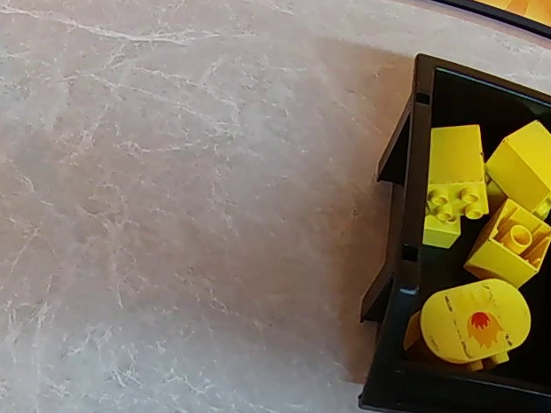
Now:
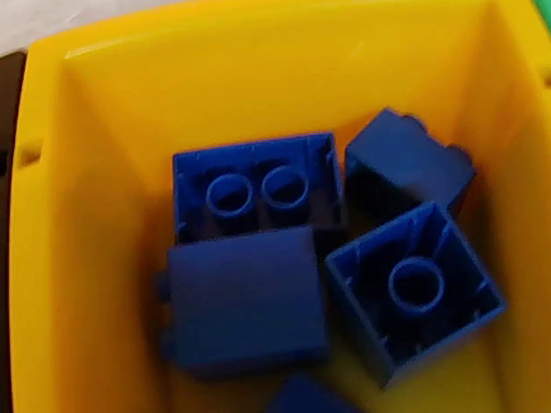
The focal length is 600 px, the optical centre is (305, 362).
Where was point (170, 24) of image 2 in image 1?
out of view
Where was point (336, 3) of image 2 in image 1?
out of view
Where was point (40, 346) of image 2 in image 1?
out of view
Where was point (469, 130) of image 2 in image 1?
out of view
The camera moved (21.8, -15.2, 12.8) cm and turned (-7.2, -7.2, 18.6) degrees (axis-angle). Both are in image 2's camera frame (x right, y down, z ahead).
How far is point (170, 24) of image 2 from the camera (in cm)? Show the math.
In image 1: out of view, so can't triangulate
Depth ≈ 11.4 cm
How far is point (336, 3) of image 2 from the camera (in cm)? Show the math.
In image 1: out of view, so can't triangulate
Depth ≈ 11.3 cm
